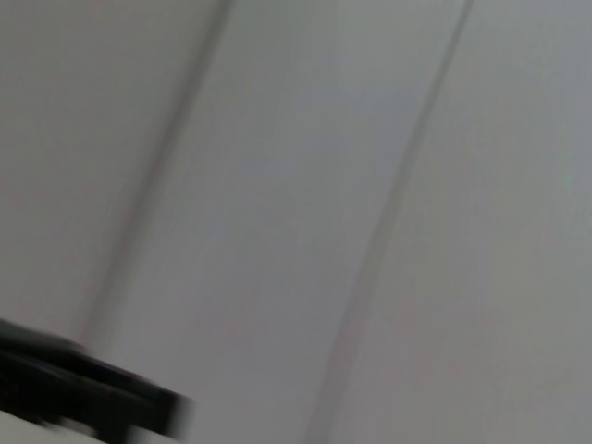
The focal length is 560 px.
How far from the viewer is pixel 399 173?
53.9cm

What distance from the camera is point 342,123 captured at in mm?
593

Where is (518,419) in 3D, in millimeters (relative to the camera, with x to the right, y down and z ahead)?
(157, 142, 411)

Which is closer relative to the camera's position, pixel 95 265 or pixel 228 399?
pixel 228 399

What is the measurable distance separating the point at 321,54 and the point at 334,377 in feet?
1.146

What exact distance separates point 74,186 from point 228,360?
0.324 meters

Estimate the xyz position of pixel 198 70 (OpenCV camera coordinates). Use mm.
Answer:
(-134, -198, 729)

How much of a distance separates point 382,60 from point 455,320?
0.281 metres

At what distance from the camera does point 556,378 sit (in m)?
0.403

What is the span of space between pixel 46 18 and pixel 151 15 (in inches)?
4.93

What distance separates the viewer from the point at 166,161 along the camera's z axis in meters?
0.747

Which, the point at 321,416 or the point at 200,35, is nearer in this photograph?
the point at 321,416

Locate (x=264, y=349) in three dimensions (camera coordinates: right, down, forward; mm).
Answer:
(-39, 128, 571)

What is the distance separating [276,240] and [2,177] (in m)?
0.344

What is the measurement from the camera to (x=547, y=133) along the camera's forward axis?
0.470m

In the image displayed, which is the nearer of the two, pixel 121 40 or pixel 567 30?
pixel 567 30

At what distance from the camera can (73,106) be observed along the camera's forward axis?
71.0 cm

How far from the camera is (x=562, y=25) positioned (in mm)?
493

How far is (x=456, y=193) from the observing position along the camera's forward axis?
1.639 feet

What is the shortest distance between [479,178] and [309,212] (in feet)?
0.591

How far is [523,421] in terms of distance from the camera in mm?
408
